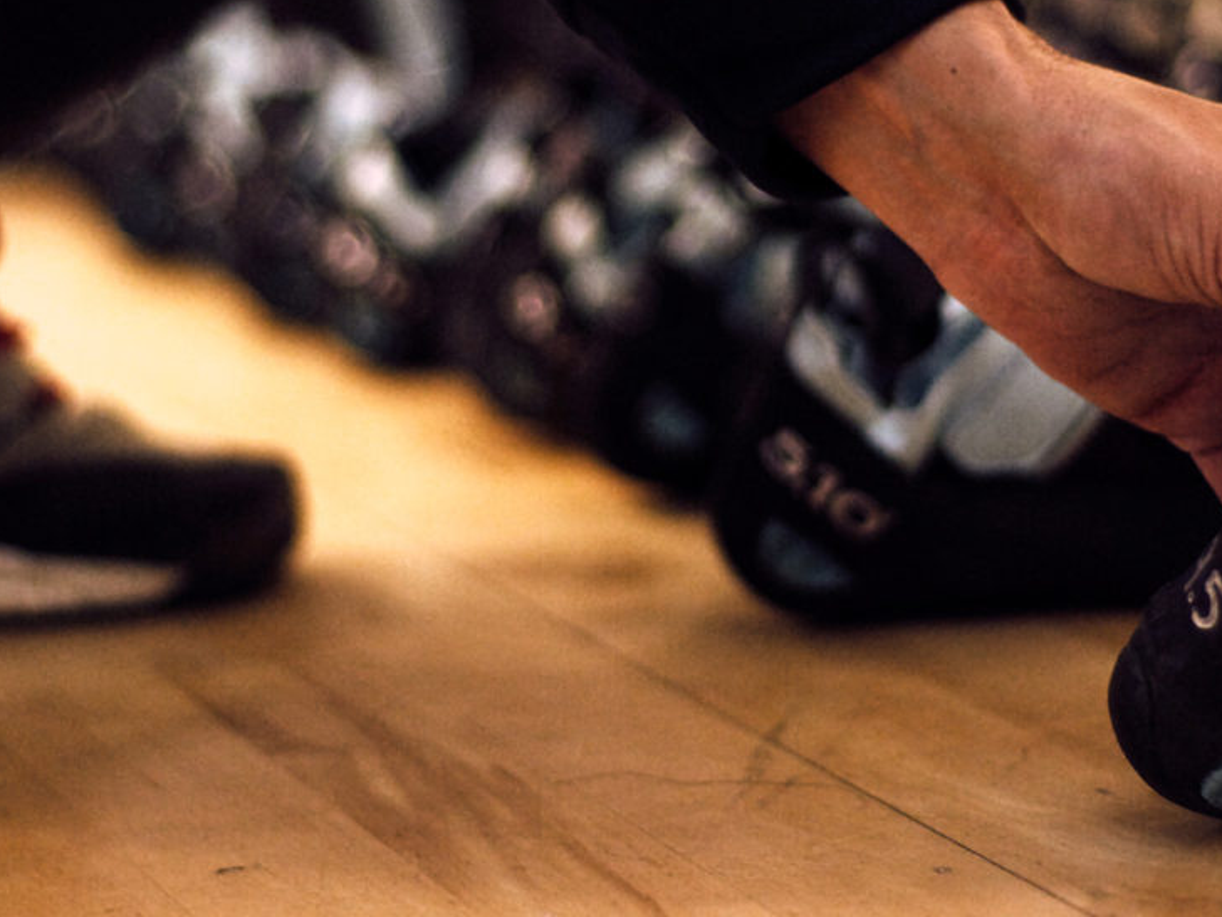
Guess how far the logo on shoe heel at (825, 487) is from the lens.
67 cm
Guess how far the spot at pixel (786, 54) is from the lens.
56 cm
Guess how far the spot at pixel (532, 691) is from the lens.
64 cm
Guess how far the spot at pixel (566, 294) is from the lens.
87 cm
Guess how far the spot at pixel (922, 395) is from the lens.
67 cm
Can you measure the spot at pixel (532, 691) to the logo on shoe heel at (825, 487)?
9 cm
